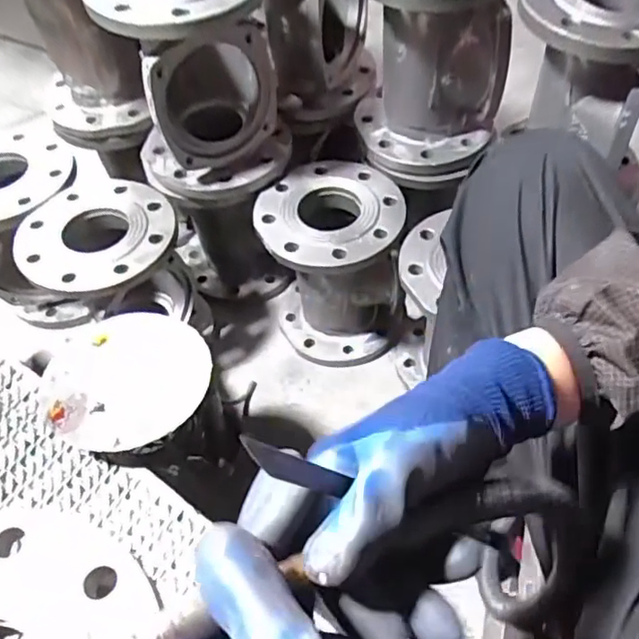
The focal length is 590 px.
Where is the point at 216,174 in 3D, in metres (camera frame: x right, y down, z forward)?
(-0.130, -0.184, 0.820)

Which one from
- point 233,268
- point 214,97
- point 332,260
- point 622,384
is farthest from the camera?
point 233,268

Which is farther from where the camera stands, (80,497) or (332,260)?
(332,260)

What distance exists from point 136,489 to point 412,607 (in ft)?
1.332

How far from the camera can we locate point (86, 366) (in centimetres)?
64.1

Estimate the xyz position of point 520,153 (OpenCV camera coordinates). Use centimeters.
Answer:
(15.4, -12.3, 45.0)

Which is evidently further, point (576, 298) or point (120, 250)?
point (120, 250)

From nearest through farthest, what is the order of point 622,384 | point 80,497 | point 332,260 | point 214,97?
point 622,384, point 80,497, point 332,260, point 214,97

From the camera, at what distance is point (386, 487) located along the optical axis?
9.54 inches

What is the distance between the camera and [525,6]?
23.59 inches

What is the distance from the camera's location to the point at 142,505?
580 mm

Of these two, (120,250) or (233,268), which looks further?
(233,268)

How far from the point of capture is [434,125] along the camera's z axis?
0.850 metres

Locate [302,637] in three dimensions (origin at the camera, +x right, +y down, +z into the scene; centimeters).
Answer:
(-0.6, 11.2, 19.5)

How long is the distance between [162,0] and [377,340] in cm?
50.5

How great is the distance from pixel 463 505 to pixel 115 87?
0.836 meters

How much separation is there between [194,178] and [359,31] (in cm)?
38.4

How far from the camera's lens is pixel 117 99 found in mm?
922

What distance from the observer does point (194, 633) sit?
0.214m

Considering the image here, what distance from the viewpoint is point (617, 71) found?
1.967ft

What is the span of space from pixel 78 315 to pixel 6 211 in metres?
0.203

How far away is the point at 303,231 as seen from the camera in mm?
787

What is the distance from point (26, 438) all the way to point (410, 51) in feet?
2.073
